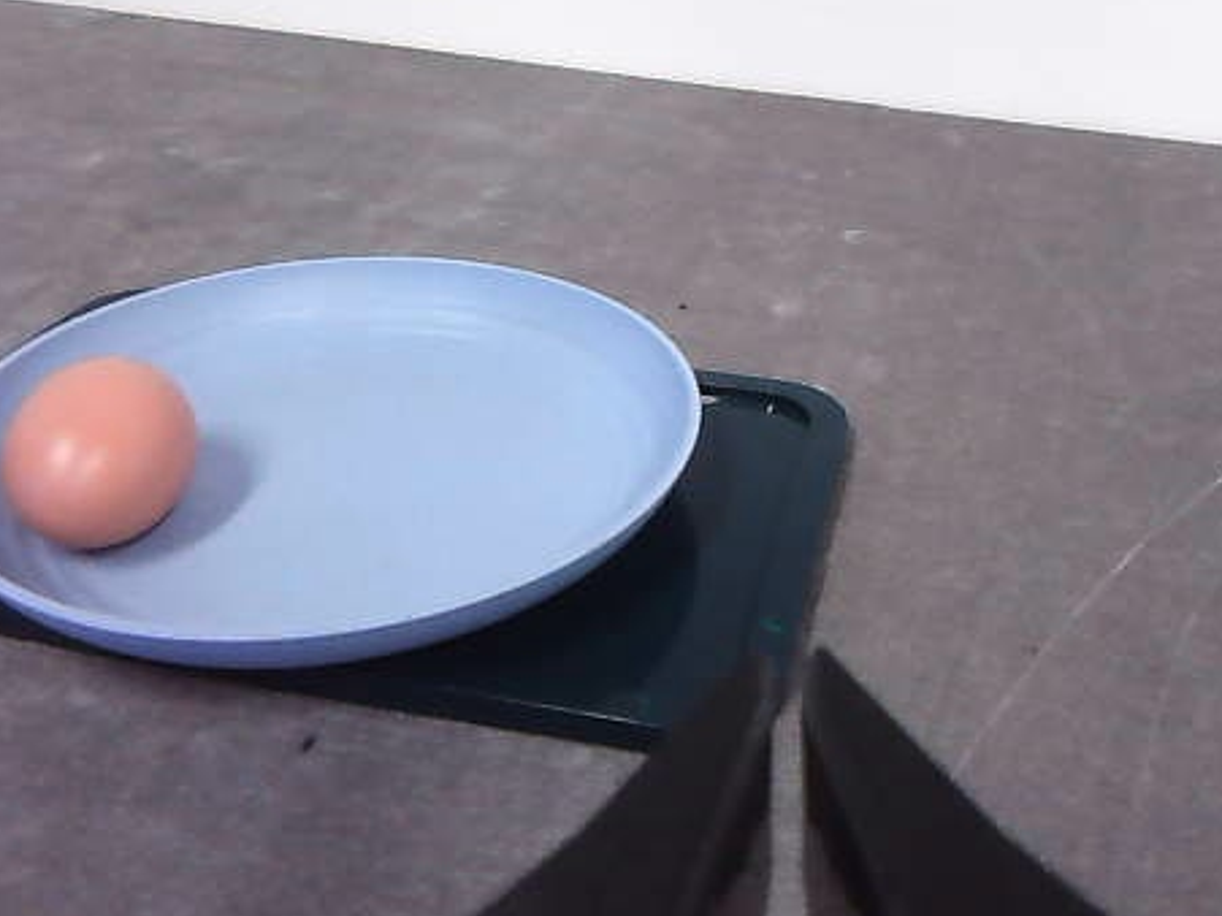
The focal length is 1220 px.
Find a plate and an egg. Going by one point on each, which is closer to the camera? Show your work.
Plate: at (437, 437), depth ≈ 36.9 cm
Egg: at (98, 451), depth ≈ 29.8 cm
Depths: 29.8 < 36.9
Closer to the camera: egg
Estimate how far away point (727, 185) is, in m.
0.592
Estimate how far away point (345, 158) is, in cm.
58.3
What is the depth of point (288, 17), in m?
0.753
